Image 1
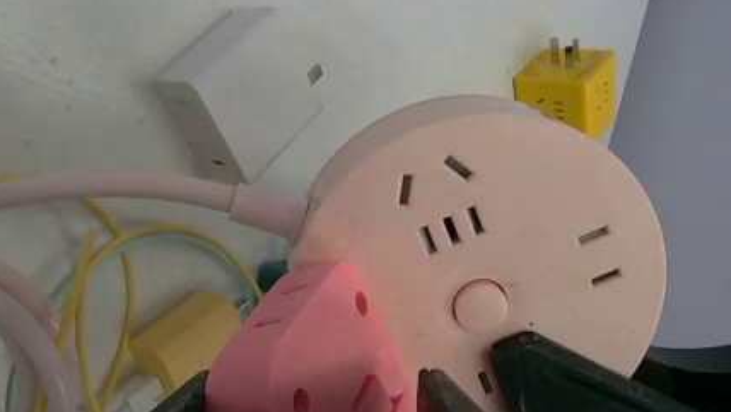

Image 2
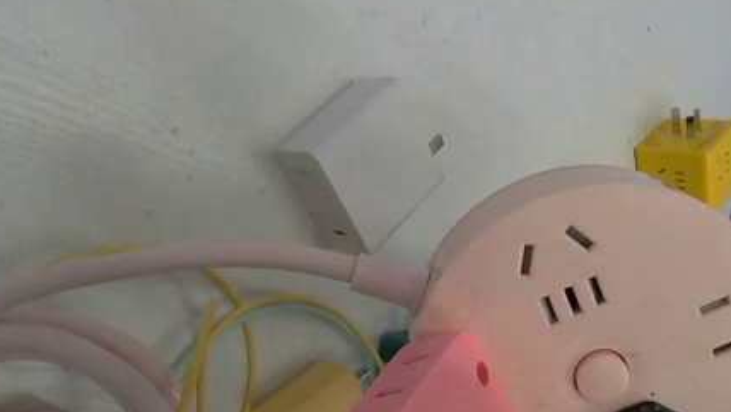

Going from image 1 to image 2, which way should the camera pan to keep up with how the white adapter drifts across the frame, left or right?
right

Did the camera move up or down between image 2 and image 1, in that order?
down

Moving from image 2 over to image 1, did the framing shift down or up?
down

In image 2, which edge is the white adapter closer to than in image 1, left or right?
right

